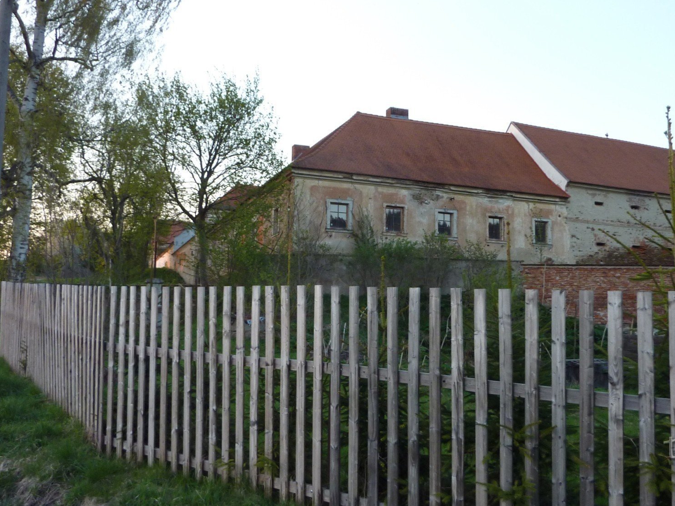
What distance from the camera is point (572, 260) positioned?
3083 centimetres

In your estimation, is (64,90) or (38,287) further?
(64,90)

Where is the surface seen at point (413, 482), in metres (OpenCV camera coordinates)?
(0.41, 1.25, 3.58)

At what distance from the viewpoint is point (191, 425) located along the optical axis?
514 cm

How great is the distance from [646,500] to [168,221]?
1909cm

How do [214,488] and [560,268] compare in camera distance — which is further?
[560,268]

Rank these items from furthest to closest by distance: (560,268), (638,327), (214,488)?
1. (560,268)
2. (214,488)
3. (638,327)

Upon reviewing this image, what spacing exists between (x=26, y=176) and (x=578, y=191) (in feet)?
80.9

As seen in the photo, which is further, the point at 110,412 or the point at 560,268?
the point at 560,268

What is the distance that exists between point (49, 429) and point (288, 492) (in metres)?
3.10

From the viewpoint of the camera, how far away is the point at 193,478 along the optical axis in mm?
4939

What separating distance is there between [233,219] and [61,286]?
52.3 feet

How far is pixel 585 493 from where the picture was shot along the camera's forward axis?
2.90 meters

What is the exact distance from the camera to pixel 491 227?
29.8 meters

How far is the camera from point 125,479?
16.3 ft

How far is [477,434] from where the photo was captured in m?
3.29

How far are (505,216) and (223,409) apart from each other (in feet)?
87.1

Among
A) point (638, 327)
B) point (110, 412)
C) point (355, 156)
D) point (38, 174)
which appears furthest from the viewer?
point (355, 156)

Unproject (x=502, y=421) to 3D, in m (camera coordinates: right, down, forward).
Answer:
(0.80, 0.82, 3.15)

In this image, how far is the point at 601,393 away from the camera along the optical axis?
289 centimetres

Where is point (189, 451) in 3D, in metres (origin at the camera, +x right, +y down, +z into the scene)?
(-1.10, 1.49, 5.02)

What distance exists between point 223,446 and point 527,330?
261 cm

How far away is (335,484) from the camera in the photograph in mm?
3978
